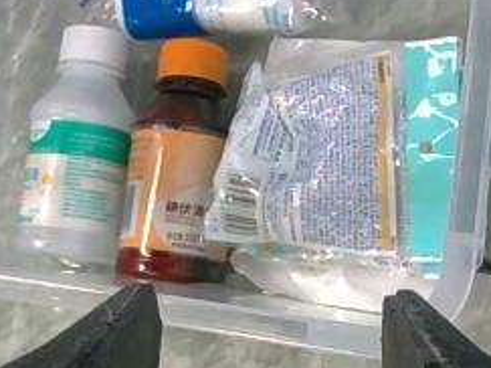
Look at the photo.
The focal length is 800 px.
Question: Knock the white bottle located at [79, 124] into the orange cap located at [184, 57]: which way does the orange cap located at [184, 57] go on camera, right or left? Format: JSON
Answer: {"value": "right"}

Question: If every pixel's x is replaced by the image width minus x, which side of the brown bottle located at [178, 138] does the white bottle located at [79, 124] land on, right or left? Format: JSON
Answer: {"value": "right"}

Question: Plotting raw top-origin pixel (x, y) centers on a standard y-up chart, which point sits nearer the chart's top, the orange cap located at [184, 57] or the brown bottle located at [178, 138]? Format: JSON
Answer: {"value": "the brown bottle"}

